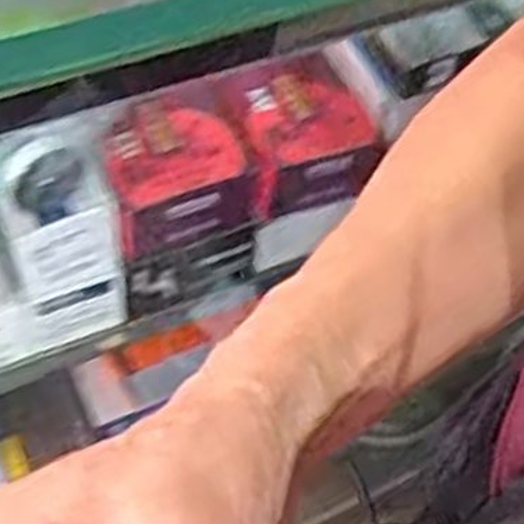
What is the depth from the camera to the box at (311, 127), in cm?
82.1
